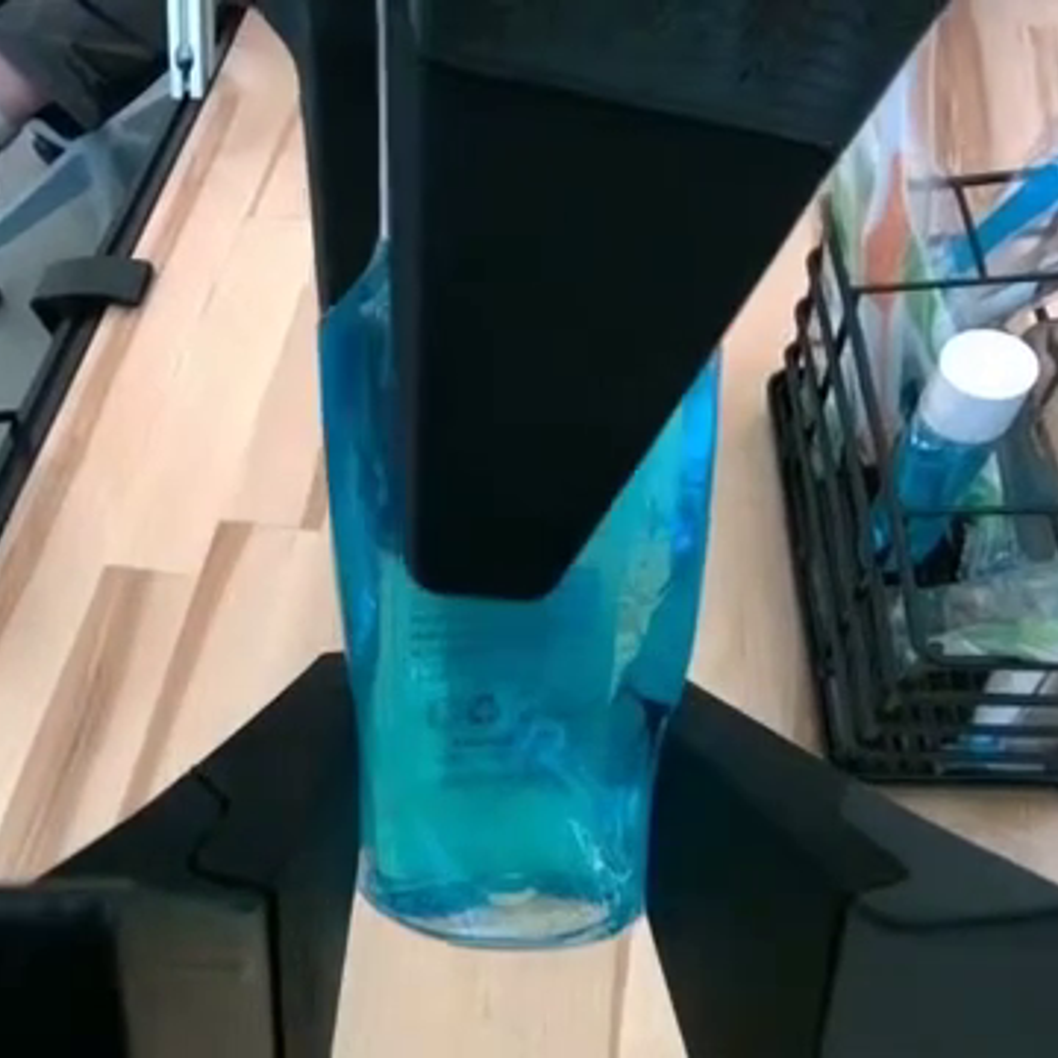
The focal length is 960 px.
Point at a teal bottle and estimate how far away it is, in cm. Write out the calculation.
Pixel: (512, 692)
Endpoints: (340, 590), (694, 617)
Size in the image = sqrt((694 - 340)^2 + (617 - 590)^2) = 355 px
Physical size: about 3.2 cm
Depth = focal length * physical size / size in the image = 960 * 3.2 / 355 = 8.7 cm
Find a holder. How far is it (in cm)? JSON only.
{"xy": [900, 692], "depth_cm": 24.0}
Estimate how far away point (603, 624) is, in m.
0.082
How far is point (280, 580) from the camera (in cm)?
37.0
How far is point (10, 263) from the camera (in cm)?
172.6
